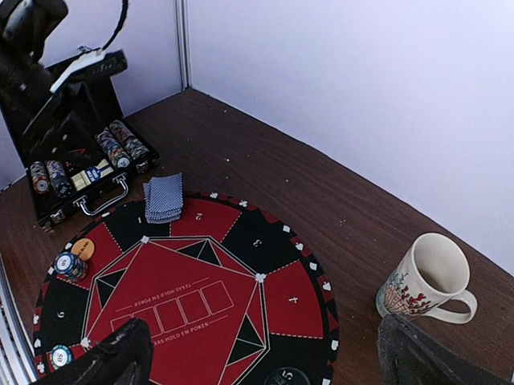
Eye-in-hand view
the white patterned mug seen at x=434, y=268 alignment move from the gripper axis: 24.5cm to the right, 14.3cm down
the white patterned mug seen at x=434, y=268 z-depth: 32.2cm
